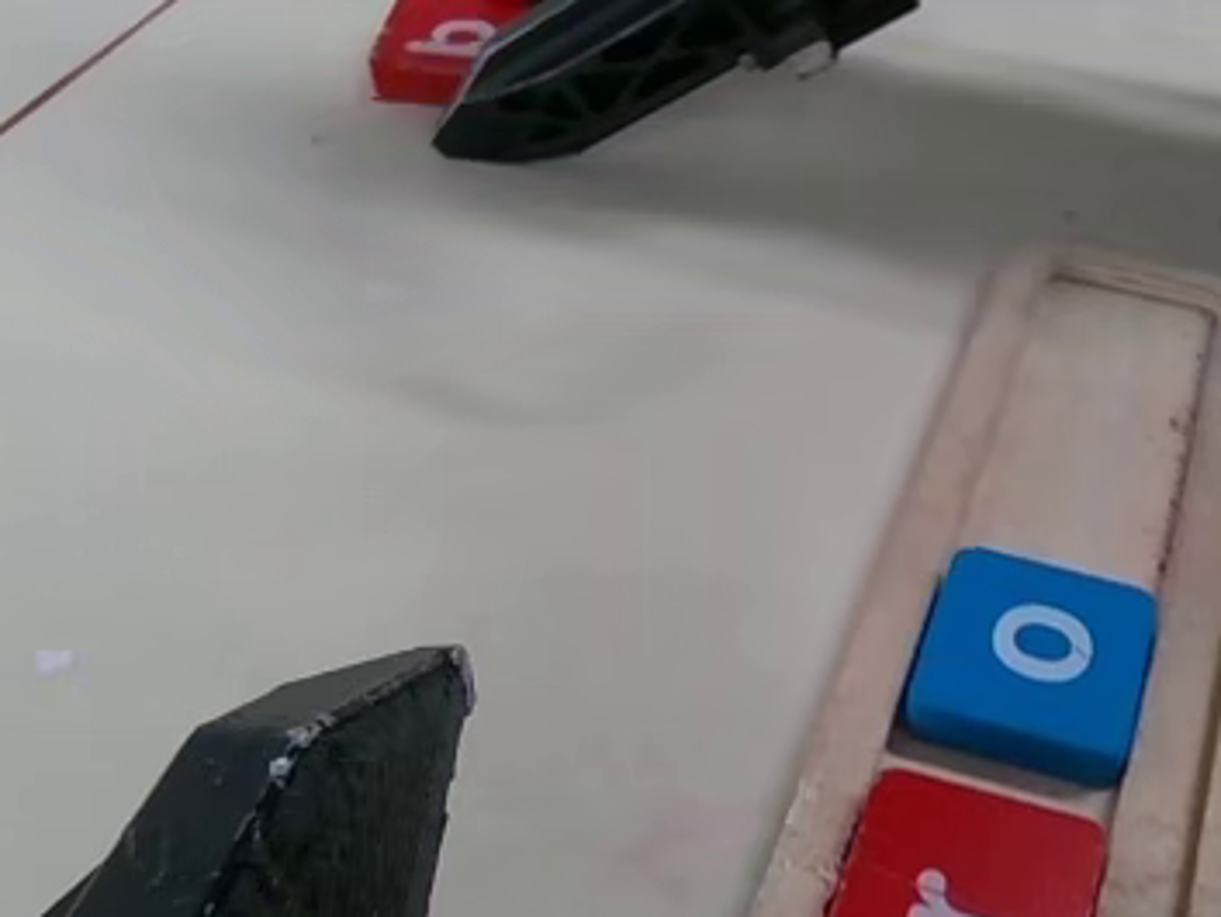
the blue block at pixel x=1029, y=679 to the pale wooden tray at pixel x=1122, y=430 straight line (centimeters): 6.3
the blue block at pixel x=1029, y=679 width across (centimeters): 3.1
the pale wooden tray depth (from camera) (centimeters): 23.4
